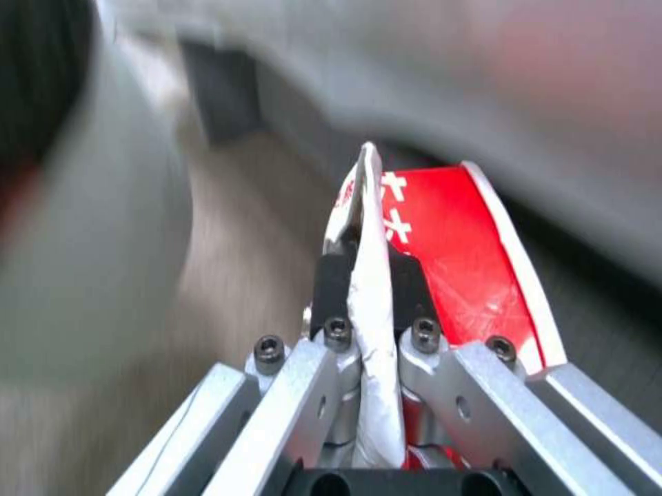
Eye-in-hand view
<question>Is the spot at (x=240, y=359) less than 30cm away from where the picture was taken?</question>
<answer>no</answer>
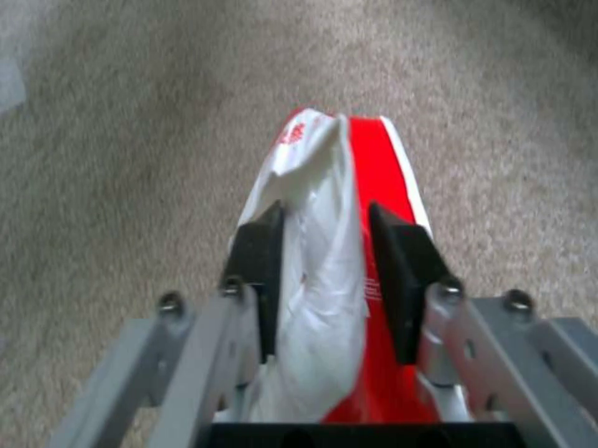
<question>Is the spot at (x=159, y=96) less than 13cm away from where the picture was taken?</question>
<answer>no</answer>
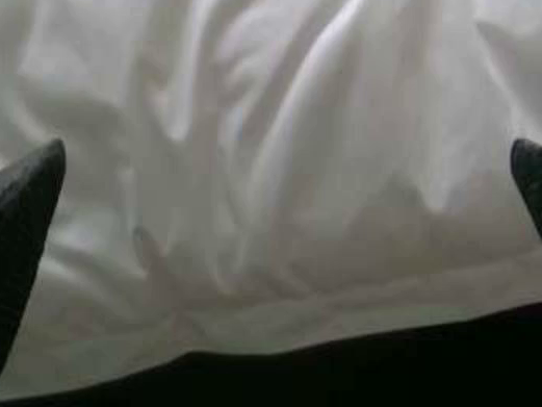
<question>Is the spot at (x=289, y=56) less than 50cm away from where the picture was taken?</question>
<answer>yes</answer>
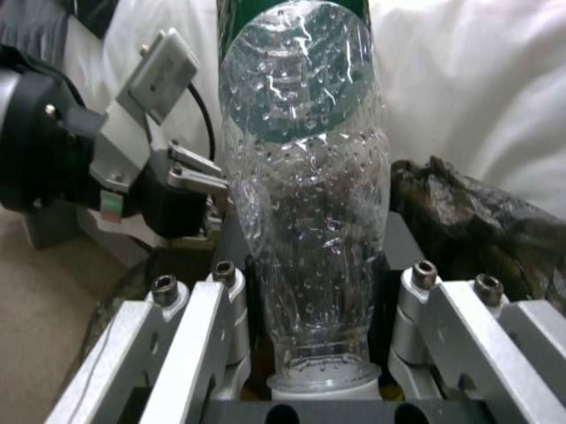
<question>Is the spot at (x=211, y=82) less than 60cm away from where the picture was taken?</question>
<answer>yes</answer>
